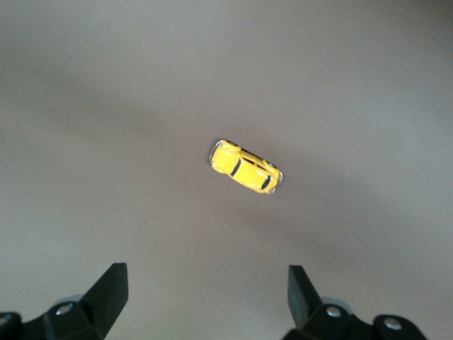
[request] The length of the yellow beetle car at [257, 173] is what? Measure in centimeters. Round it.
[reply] 11 cm
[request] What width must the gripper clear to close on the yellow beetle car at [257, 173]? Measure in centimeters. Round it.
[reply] 5 cm
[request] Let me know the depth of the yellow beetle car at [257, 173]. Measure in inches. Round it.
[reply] 15 in
